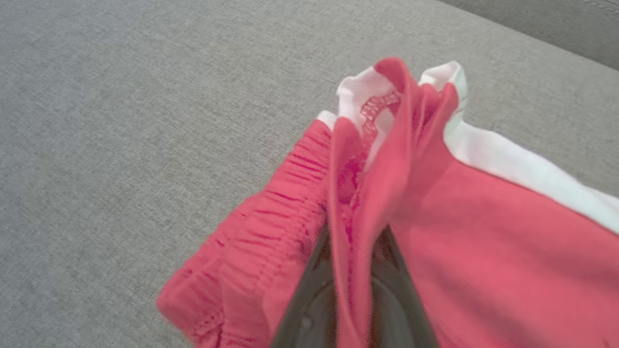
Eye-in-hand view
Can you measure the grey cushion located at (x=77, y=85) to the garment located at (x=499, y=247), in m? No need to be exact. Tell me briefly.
Straight-line distance, the grey cushion located at (x=77, y=85) to the garment located at (x=499, y=247): 0.22 meters.

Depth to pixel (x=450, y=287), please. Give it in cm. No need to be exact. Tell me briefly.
Seen from the camera, pixel (x=450, y=287) lies at a depth of 11 centimeters.

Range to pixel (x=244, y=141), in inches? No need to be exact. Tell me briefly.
The camera is separated from pixel (x=244, y=141) by 7 inches.

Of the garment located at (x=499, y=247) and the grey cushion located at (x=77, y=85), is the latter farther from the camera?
yes

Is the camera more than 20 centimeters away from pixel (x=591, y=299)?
no

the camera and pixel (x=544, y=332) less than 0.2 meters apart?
yes

